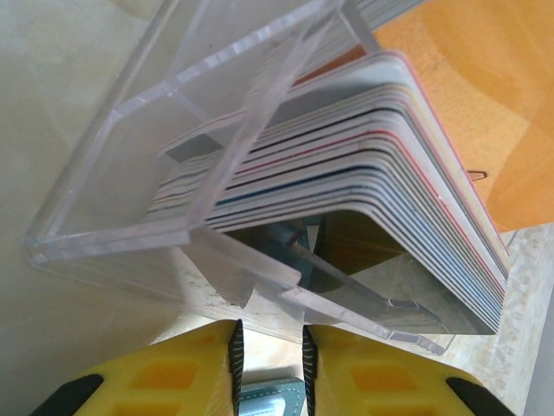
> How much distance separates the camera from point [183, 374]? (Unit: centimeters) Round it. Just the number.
7
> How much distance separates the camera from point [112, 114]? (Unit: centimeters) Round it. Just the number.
8
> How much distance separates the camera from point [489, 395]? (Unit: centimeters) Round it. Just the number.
6
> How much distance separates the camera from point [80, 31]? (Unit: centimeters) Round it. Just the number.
7
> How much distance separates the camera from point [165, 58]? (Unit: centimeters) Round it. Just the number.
8
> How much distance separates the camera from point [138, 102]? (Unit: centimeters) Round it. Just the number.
8
